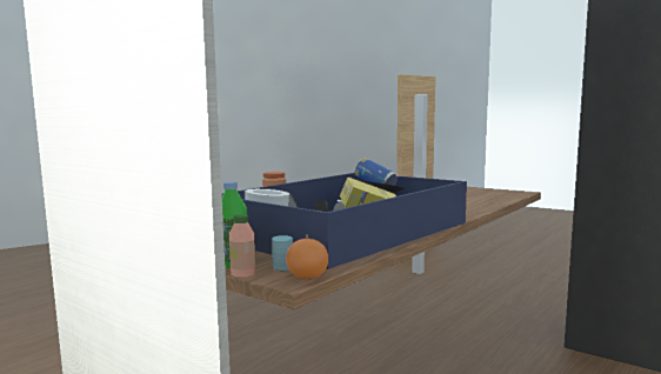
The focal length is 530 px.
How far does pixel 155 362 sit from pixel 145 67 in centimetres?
51.5

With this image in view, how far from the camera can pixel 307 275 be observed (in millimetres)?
1013

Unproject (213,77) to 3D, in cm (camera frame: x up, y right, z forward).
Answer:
(15.8, -16.9, 74.9)

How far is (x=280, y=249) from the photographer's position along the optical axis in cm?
108.3

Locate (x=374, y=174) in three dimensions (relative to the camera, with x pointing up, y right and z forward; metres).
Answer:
(0.036, 0.129, 1.597)

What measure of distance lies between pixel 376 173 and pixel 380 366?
901 millimetres

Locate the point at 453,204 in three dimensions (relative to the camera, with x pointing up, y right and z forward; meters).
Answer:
(-0.048, 0.334, 1.489)

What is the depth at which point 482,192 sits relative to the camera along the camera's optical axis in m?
2.107

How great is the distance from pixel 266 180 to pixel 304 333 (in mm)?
1070

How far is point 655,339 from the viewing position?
2084 millimetres

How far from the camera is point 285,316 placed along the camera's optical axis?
2581 mm

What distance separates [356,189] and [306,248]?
1.132 feet

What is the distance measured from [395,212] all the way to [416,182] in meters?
0.379

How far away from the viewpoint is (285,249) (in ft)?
3.555

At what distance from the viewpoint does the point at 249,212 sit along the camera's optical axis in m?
1.248

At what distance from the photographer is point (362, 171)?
162.5 centimetres

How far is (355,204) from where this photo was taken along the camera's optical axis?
1.325 metres
